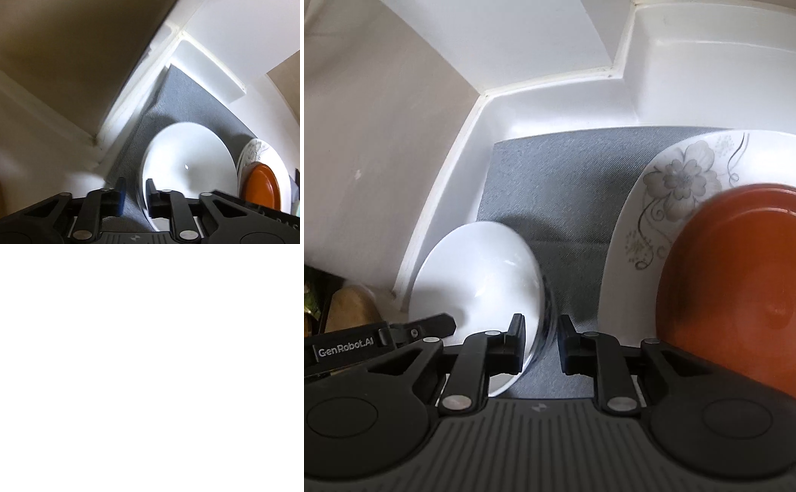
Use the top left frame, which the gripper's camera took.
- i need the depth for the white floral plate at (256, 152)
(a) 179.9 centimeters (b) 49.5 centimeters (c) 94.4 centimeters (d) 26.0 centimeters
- (d)
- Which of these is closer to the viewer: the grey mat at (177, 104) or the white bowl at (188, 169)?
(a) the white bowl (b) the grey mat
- (a)
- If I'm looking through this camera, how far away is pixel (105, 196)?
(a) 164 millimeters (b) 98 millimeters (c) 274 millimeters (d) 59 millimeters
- (b)
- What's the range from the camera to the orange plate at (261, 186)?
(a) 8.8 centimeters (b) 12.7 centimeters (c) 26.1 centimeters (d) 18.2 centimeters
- (c)
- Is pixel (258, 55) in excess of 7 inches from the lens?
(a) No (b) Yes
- (b)
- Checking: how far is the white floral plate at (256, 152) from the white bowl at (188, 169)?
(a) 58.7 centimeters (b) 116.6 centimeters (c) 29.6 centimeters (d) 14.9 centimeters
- (d)
